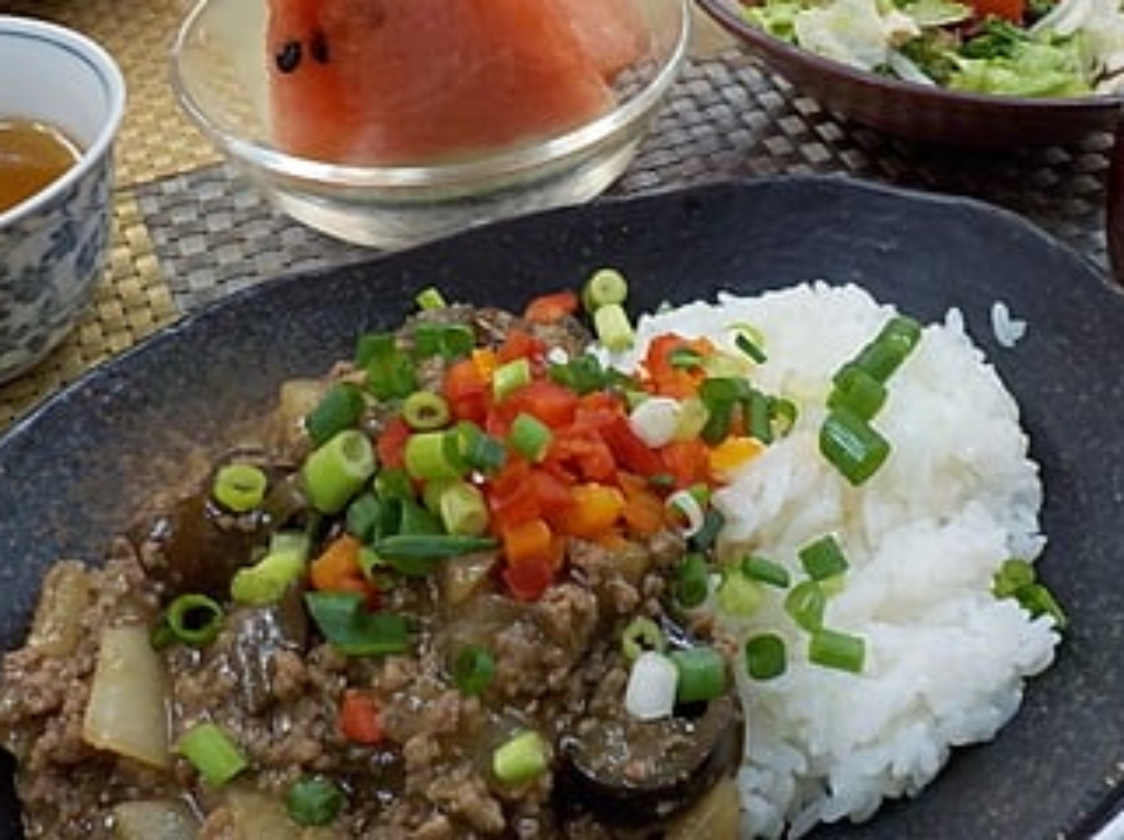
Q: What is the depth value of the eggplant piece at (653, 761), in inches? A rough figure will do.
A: 19 inches
